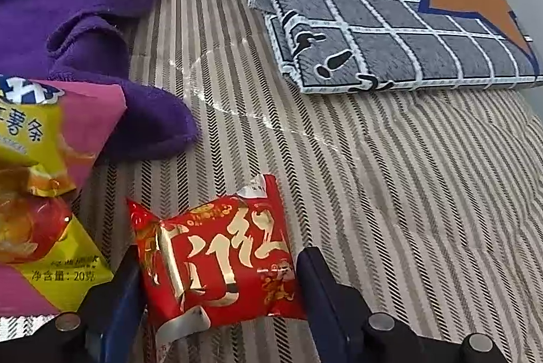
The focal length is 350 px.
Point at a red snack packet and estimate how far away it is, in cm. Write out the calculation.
Position in the image: (215, 264)
Endpoints: (144, 281), (290, 253)
Apparent size = √((290 − 144)² + (281 − 253)²) = 149 px
Actual size ≈ 4.7 cm
Depth = focal length × actual size ÷ apparent size = 350 × 4.7 ÷ 149 = 11.0 cm
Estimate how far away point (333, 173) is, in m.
0.15
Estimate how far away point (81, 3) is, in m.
0.20
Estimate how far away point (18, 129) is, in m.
0.08
